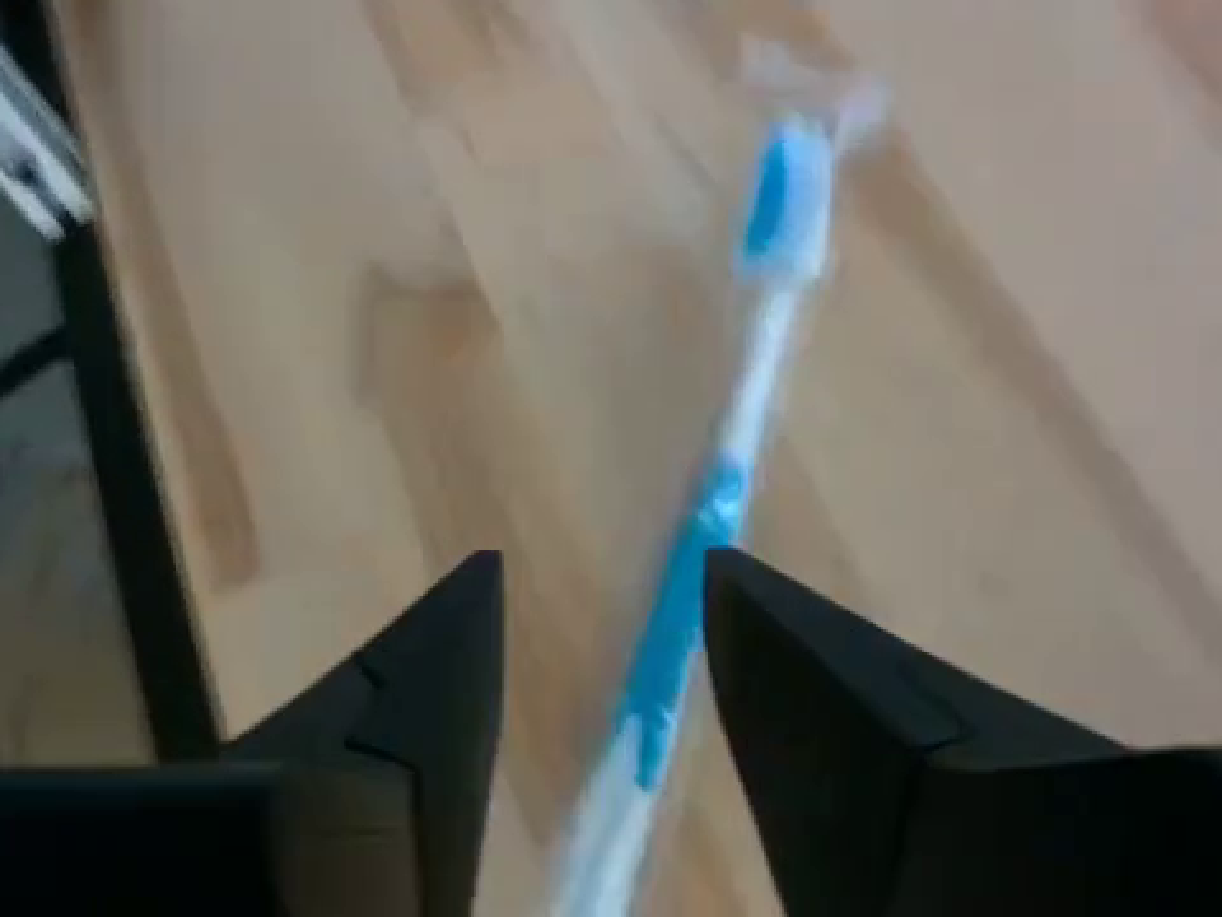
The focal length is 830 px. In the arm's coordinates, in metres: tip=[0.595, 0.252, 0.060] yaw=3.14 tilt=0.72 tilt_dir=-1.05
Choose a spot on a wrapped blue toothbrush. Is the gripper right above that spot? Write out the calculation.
Wrapped blue toothbrush: at (721, 497)
Spot straight below the gripper: (704, 613)
Offset right in the picture ~ 0.005 m
Offset up in the picture ~ 0.021 m
Picture right, in the arm's axes = (cos(yaw), sin(yaw)) = (cos(3.14), sin(3.14)) = (-1.000, 0.002)
Picture up, in the arm's axes = (-sin(yaw), cos(yaw)) = (-0.002, -1.000)
Move = offset right * picture right + offset up * picture up = 0.005 * (-1.000, 0.002) + 0.021 * (-0.002, -1.000) = (-0.005, -0.021) m
Target = tip + move = (0.595, 0.252) + (-0.005, -0.021) = (0.590, 0.231) m
Length of the move = sqrt((-0.005)**2 + (-0.021)**2) = 0.022 m
Lined up (within 0.02 m)? 0.022 >= 0.02, so no
